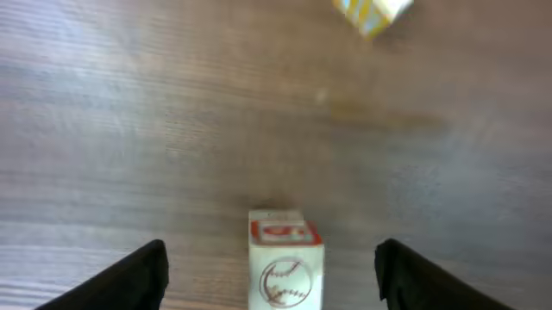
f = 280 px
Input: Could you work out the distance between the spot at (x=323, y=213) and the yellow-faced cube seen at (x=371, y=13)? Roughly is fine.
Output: ~0.11m.
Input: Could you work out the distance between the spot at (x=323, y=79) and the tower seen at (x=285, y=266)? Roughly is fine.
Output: ~0.10m.
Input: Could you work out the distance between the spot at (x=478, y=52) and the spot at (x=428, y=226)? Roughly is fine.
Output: ~0.11m.
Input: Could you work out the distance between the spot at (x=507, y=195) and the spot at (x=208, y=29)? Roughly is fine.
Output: ~0.21m.
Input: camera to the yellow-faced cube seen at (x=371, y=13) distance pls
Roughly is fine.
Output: ~0.14m.
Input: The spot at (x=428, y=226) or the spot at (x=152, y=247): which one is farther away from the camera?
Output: The spot at (x=428, y=226).
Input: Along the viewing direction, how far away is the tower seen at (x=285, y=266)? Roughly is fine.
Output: ~0.11m.
